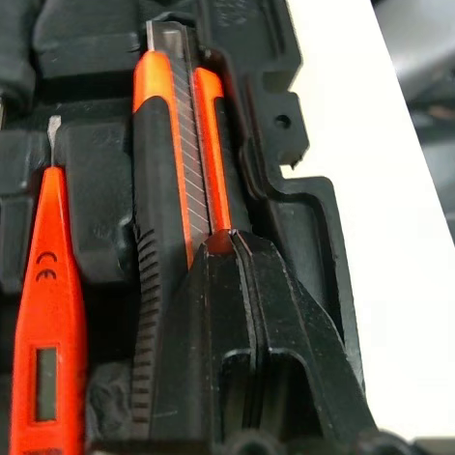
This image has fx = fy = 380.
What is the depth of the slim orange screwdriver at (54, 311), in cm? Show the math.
True size ≈ 1.6 cm
Endpoints: (20, 310), (84, 312)
Apparent size = √((84 - 20)² + (312 - 310)²) = 64 px
Depth = focal length × true size / apparent size = 380 × 1.6 / 64 = 9.5 cm
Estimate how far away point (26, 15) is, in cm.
12.6
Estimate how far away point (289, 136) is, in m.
0.10
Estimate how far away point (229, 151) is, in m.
0.12
